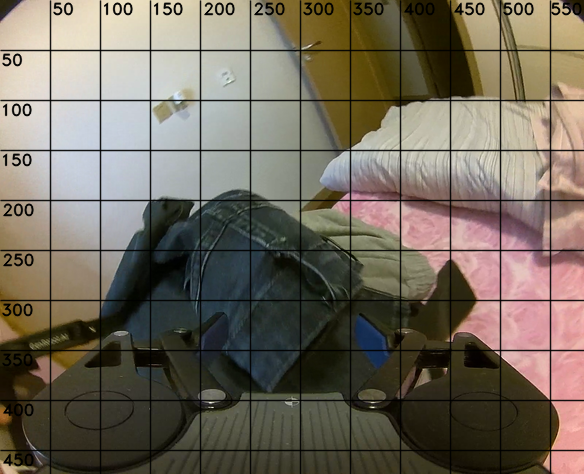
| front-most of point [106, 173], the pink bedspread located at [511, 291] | pink bedspread located at [511, 291] |
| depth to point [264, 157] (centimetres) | 143.8 |
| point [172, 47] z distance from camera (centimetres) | 93.2 |
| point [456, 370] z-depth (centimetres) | 6.0 |
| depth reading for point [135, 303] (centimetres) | 24.8 |
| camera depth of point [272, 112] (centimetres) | 138.7 |
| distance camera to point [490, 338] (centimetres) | 34.0 |
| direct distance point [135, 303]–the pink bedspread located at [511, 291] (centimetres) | 57.8 |
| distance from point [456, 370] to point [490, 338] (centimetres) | 41.1 |
